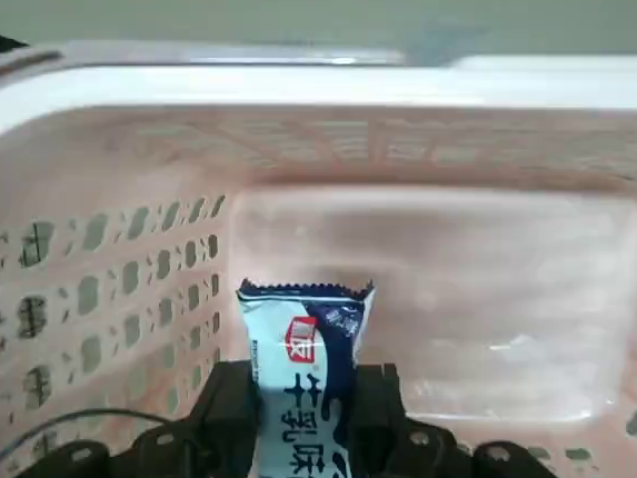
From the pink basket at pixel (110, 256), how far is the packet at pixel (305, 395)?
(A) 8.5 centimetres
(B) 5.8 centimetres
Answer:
A
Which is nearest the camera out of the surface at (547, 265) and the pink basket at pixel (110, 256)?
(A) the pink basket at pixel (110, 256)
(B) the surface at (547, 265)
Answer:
A
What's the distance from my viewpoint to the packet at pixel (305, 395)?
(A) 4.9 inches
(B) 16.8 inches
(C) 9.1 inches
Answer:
A
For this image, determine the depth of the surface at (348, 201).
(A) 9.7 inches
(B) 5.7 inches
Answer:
A
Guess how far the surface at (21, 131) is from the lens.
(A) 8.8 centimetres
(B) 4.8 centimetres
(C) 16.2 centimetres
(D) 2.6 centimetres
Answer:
A
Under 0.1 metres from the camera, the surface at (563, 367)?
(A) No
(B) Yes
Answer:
A
